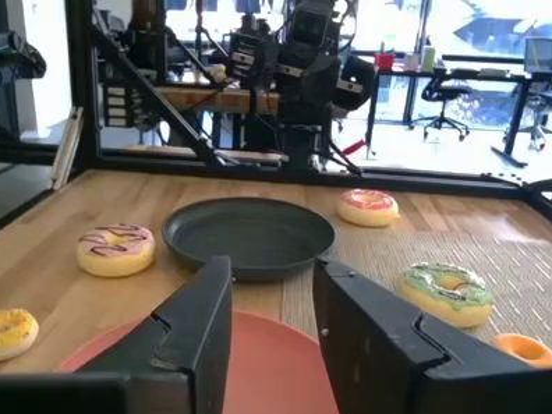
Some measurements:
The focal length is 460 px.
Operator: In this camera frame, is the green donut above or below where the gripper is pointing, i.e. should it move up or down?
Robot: Down
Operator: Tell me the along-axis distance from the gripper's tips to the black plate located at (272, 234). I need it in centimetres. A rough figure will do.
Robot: 41 centimetres
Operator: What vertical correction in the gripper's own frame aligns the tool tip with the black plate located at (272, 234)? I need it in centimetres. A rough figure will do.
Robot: Down 17 centimetres
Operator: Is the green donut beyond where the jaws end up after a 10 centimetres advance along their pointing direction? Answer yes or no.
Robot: Yes
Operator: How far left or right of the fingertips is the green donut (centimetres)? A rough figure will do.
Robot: Right 19 centimetres
